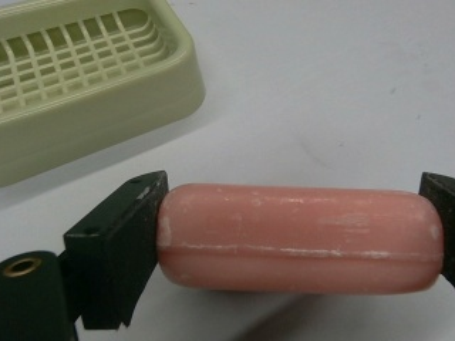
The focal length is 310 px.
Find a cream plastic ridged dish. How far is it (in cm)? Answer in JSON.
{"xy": [80, 74], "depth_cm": 15.8}
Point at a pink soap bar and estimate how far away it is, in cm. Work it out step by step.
Pixel: (327, 240)
Edge pixels: (158, 235), (441, 244)
Size in pixels = sqrt((441 - 158)**2 + (244 - 235)**2) = 283 px
Actual size ~ 7.1 cm
Depth = focal length * actual size / size in pixels = 310 * 7.1 / 283 = 7.8 cm
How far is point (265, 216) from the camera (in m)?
0.077
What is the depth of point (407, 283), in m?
0.077
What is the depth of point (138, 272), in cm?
7.3
